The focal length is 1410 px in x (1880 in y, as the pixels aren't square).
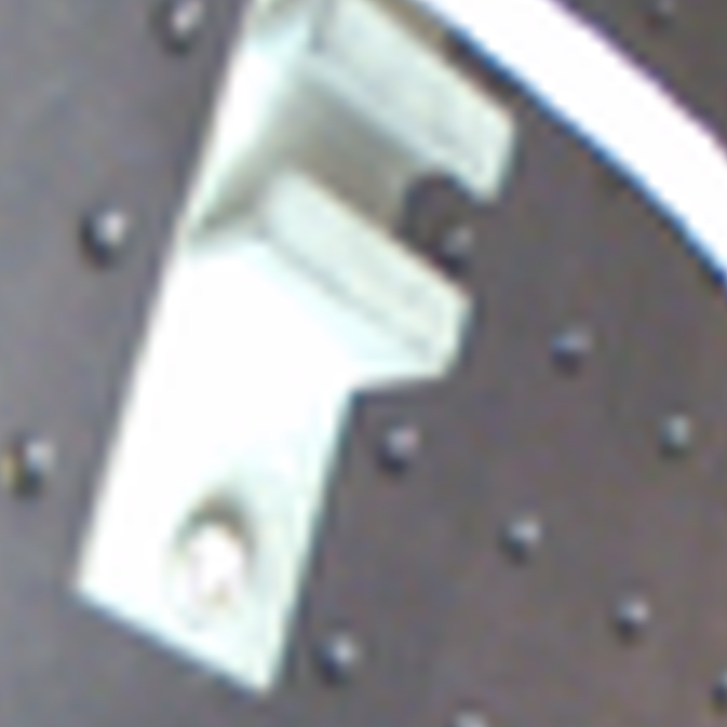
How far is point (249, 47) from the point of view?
0.623ft

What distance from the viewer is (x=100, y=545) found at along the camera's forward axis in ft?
0.572

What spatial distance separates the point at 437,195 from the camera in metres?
0.207

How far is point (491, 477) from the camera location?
0.685 feet

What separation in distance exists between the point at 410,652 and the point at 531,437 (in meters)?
0.032

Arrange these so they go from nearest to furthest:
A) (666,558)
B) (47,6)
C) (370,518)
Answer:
(47,6), (370,518), (666,558)

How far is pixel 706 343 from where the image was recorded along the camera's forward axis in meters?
0.233

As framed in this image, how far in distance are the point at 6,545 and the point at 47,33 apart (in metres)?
0.048

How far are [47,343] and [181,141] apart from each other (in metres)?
0.028

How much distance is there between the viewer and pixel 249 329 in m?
0.185

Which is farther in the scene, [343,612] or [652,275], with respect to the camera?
[652,275]

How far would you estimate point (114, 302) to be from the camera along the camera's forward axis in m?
0.179

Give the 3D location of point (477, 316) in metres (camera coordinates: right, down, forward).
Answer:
(0.017, -0.005, 0.209)

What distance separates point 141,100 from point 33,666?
5.6 cm

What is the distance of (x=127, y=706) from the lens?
177 mm

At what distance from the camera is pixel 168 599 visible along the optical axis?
0.178 meters

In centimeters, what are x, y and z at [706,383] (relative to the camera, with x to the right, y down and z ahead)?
(5.8, 0.2, 23.3)

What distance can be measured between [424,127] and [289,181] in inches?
0.78

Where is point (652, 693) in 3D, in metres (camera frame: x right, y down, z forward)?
(0.047, 0.040, 0.223)

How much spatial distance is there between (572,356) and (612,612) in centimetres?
3.1

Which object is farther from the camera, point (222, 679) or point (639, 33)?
point (639, 33)

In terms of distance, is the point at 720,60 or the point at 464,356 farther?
the point at 720,60

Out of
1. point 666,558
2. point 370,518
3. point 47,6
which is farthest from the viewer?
point 666,558
